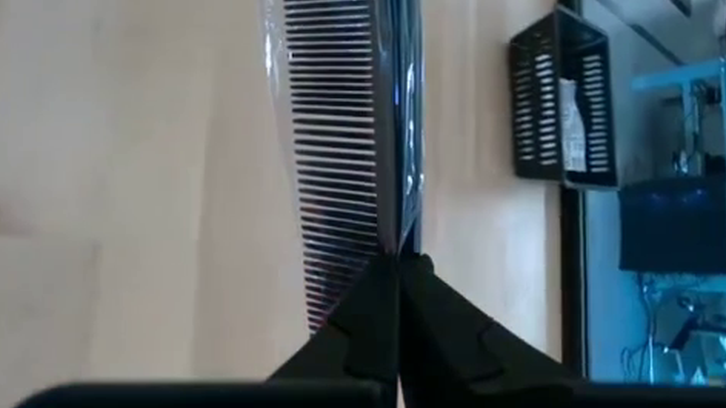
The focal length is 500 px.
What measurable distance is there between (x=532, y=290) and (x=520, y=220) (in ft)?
0.216

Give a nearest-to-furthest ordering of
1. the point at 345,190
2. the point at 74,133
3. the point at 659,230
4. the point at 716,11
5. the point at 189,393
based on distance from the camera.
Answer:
1. the point at 189,393
2. the point at 345,190
3. the point at 74,133
4. the point at 659,230
5. the point at 716,11

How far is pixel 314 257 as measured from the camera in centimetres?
11.6

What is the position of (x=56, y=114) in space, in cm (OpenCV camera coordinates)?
(-13.2, -3.8, 20.9)

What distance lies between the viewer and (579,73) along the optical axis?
0.499m

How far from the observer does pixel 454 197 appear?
0.394 meters

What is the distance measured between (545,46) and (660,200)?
2.553m

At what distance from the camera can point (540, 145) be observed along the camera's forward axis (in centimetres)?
42.8

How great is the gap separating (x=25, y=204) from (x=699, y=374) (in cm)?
361.2

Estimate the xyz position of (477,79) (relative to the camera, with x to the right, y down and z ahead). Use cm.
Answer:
(9.7, -10.6, 42.5)

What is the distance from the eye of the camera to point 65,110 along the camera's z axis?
0.694ft

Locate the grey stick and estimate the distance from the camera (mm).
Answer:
(392, 225), 106 mm

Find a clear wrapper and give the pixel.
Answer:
(340, 90)

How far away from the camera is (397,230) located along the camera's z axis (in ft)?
0.349

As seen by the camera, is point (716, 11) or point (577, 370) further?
point (716, 11)

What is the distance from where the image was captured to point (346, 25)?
107mm

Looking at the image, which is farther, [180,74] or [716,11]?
[716,11]

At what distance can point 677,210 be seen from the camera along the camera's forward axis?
251.5cm

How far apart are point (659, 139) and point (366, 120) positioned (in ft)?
11.655
